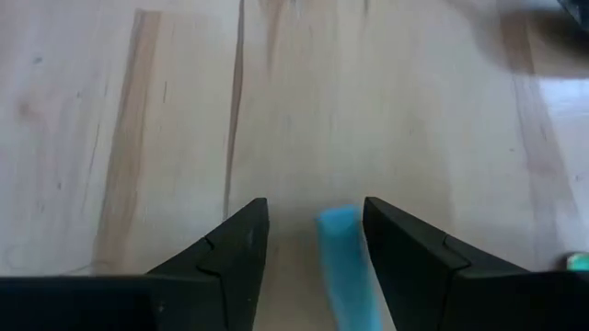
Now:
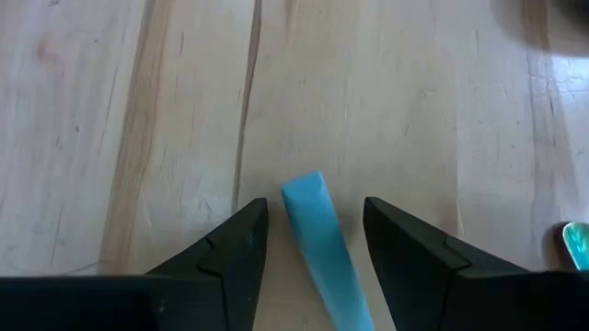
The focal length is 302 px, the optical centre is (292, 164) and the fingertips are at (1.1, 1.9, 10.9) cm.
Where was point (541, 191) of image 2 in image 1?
[542, 219]
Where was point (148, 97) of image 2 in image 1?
[132, 146]
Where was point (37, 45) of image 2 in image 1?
[19, 104]
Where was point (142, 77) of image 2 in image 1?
[125, 128]
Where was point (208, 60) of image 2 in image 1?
[191, 106]
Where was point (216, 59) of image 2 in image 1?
[200, 105]
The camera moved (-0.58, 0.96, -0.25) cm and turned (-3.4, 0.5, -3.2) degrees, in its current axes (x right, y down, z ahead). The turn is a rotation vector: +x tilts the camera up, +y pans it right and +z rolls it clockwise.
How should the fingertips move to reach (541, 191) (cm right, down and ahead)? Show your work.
In image 1: (542, 219)
Lens distortion: small
Corrected for the turn = (542, 219) rotated by (3.4, -0.5, 3.2) degrees = (532, 214)
Shift in y = 214 - 191 = 23 px
Pixels from centre = 214 - 164 = 50 px
Depth = (focal length * move down - pixels from centre * move ahead) / shift = (302 * 0.96 - 50 * (-0.25)) / 23 = (289.92 - (-12.5)) / 23 = 302.42 / 23 = 13.1 cm
Right of the camera ≈ 11.0 cm
Down from the camera ≈ 1.2 cm
Offset = (right, down, depth) - fingertips = (11.0, 1.2, 13.1) - (1.1, 1.9, 10.9) = (9.9, -0.7, 2.2) cm
Between the fingers? no
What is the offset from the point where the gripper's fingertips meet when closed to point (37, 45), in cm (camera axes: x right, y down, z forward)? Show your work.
In image 1: (19, 104)
Lens distortion: small
Corrected for the turn = (19, 104) rotated by (3.4, -0.5, 3.2) degrees = (14, 69)
Shift in y = 69 - 45 = 24 px
Pixels from centre = 69 - 164 = -95 px
Depth = (focal length * move down - pixels from centre * move ahead) / shift = (302 * 0.96 - (-95) * (-0.25)) / 24 = (289.92 - 23.75) / 24 = 266.17 / 24 = 11.1 cm
Right of the camera ≈ -9.5 cm
Down from the camera ≈ -4.5 cm
Offset = (right, down, depth) - fingertips = (-9.5, -4.5, 11.1) - (1.1, 1.9, 10.9) = (-10.6, -6.4, 0.2) cm
Between the fingers? no
